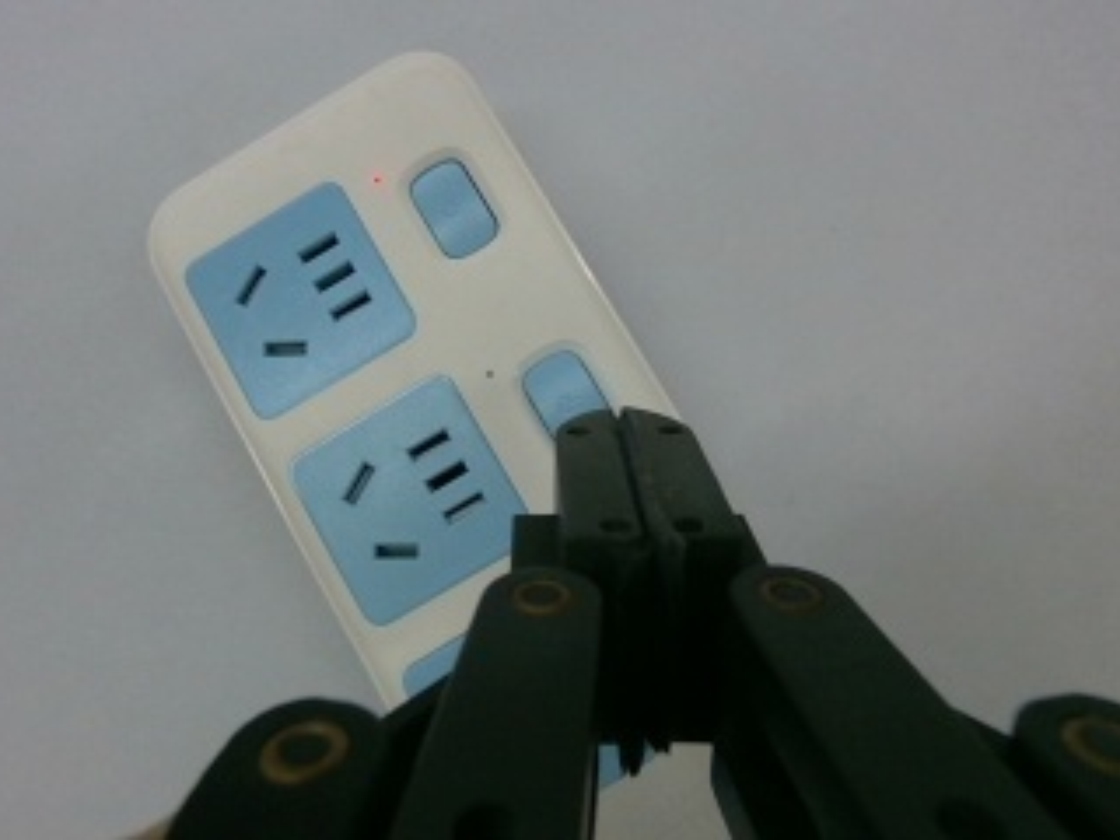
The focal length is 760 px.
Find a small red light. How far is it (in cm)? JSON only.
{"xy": [379, 180], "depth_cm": 14.0}
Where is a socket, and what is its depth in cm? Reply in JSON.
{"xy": [414, 502], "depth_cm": 13.4}
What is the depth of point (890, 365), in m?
0.159
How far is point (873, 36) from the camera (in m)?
0.165
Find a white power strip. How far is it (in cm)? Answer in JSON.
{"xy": [344, 400], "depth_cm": 13.6}
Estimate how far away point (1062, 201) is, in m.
0.159
